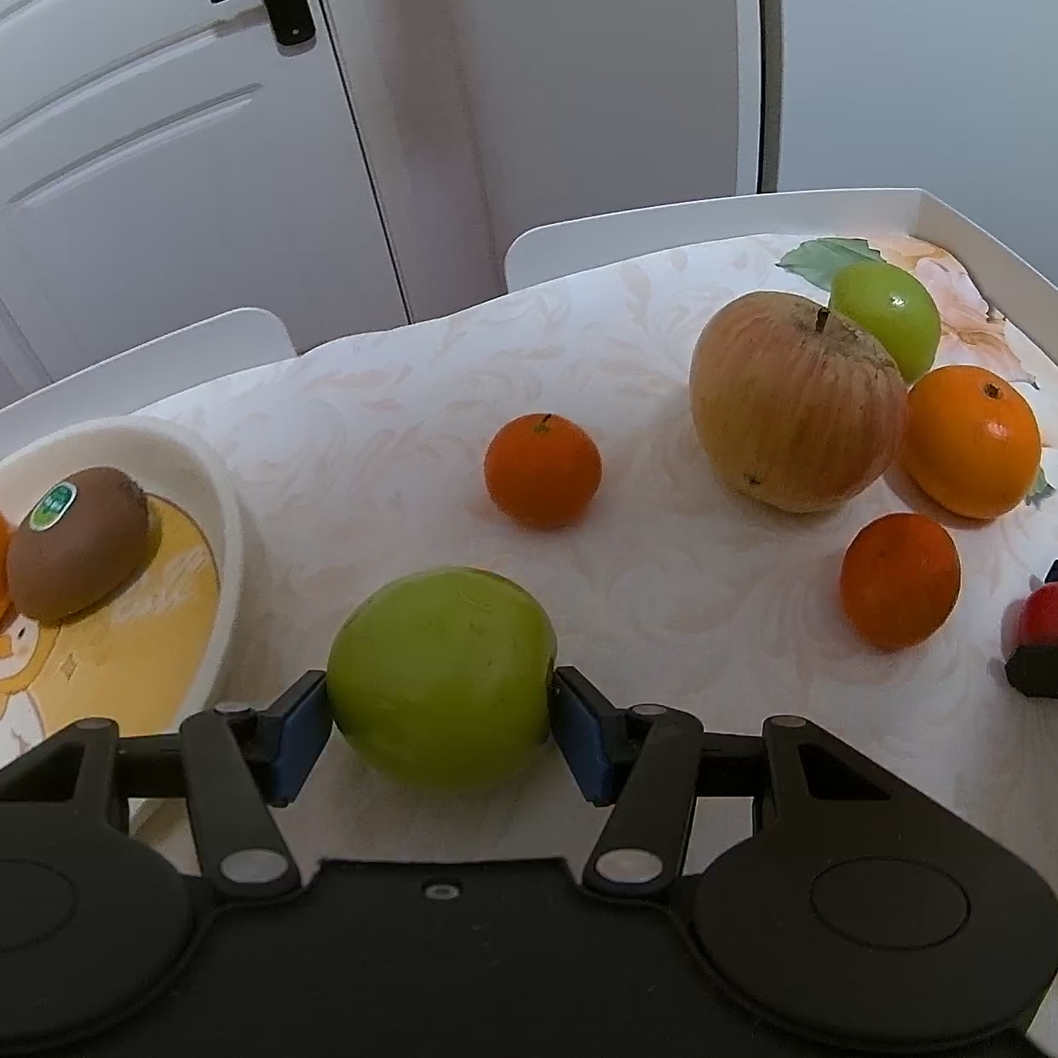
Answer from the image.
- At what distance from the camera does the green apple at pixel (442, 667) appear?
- 125 millimetres
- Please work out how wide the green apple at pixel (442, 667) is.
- 47 millimetres
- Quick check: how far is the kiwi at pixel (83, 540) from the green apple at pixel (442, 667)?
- 141 millimetres
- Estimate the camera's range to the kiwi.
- 192 millimetres
